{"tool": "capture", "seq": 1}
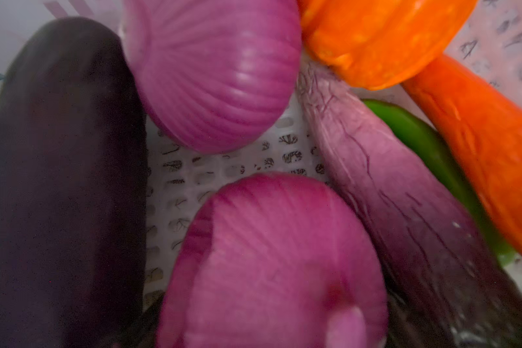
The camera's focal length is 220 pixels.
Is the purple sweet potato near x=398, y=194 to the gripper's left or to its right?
right
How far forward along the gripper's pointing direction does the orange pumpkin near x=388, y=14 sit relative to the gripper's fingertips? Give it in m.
0.016
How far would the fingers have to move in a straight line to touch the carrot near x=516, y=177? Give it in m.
0.092
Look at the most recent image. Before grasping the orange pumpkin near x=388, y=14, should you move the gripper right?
yes
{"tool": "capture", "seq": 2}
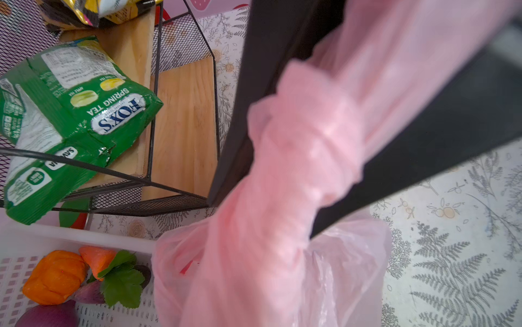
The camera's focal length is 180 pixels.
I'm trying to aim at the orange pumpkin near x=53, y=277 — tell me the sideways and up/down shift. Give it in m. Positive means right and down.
[-0.299, 0.167]
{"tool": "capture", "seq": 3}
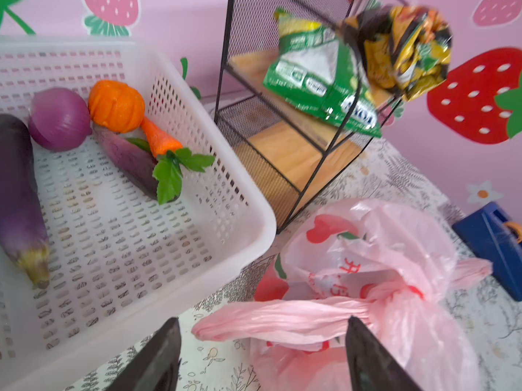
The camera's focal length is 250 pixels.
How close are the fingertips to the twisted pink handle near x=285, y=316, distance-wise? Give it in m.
0.087
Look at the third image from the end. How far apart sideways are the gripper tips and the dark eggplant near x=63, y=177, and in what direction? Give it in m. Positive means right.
-0.070
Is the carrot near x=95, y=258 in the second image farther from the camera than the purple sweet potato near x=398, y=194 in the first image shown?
yes
